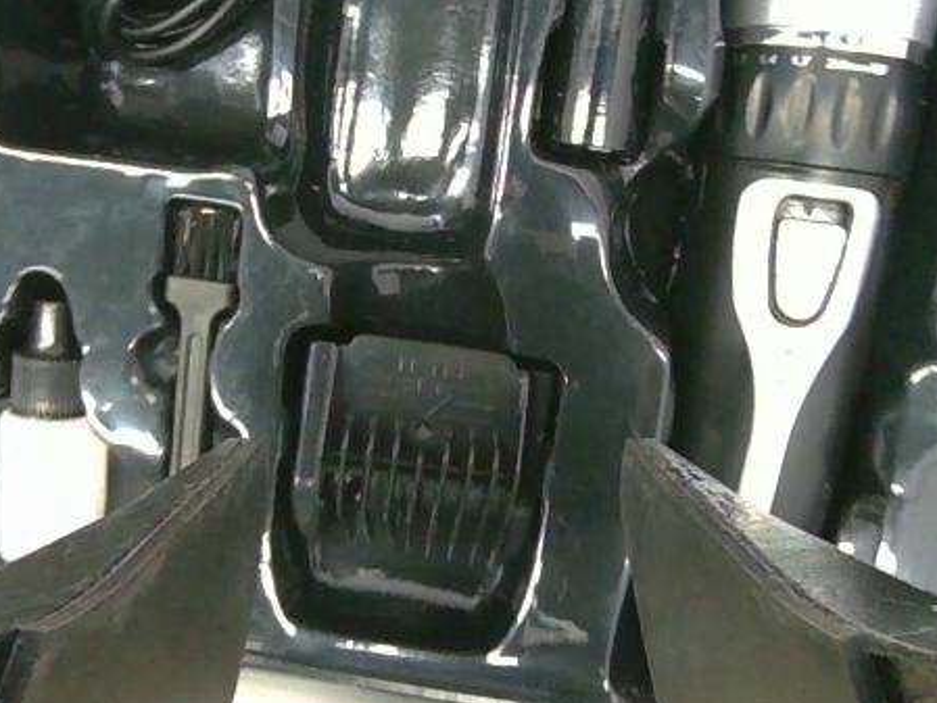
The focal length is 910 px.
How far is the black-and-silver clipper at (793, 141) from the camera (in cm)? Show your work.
Real size ≈ 3.3 cm
Edges: (716, 126), (908, 165)
Size in pixels = √((908 - 716)² + (165 - 126)²) = 196 px
Depth = focal length · real size / size in pixels = 910 · 3.3 / 196 = 15.3 cm
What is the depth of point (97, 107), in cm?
19.2
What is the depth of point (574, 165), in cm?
16.1
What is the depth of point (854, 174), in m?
0.154
